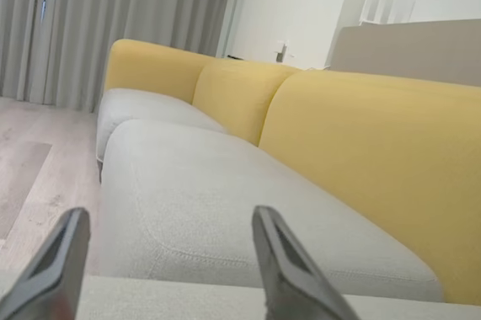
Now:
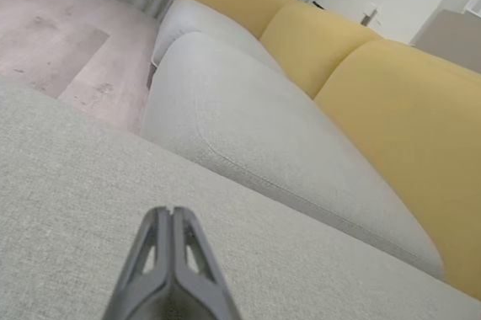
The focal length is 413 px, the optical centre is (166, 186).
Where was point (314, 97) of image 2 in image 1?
[258, 143]
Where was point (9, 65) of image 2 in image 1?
out of view
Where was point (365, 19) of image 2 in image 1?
[278, 57]
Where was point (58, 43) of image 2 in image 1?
[1, 171]
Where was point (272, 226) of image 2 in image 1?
out of view
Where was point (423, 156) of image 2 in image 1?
[376, 170]
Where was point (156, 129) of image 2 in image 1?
[110, 237]
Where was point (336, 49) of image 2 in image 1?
[262, 92]
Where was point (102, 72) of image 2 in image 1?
[52, 185]
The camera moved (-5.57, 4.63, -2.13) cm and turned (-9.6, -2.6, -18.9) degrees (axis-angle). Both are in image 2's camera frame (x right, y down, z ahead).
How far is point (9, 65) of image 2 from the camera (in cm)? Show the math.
Match in image 1: out of view, so can't triangulate
Depth by eye ≈ 132.3 cm
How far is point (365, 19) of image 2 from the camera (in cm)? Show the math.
Match in image 1: (278, 57)
Lens distortion: small
Corrected for the turn = (278, 57) rotated by (9.6, 2.6, 18.9) degrees = (356, 26)
Parallax in x = 356 − 365 = -9 px, too small to triangulate
Depth by eye ≈ 219.8 cm
